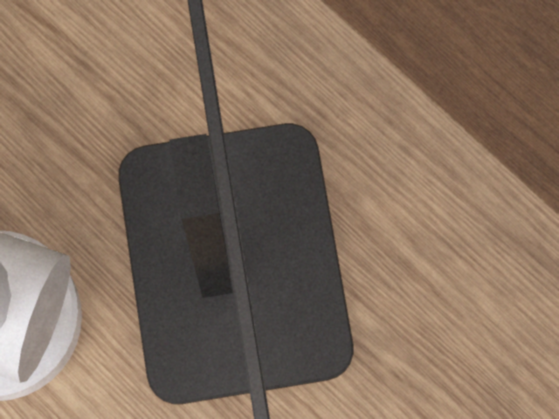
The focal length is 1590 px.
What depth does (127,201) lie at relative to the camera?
4.328 ft

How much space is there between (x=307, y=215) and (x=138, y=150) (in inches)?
5.97

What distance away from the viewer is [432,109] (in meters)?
1.35

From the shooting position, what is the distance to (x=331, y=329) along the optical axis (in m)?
1.29

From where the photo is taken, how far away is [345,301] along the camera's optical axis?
1299 mm

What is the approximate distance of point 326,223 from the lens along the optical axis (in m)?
1.31

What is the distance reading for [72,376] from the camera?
129.3 centimetres

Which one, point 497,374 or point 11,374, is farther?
point 497,374

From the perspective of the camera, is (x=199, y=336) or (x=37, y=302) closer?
(x=37, y=302)

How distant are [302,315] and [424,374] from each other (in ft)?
0.36

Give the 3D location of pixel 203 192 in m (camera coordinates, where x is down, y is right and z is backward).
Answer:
(-0.011, -0.050, -1.041)

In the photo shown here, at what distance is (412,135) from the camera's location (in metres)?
1.34

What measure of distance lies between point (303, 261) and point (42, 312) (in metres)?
0.23

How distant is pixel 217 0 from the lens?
137.3 centimetres

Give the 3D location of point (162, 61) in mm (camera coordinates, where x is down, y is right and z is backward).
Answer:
(-127, -100, -1360)

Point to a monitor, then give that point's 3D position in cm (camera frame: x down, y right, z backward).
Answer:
(273, 250), at (3.3, -0.5, -130.8)

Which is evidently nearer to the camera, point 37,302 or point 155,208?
point 37,302

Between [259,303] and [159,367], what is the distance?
0.10m
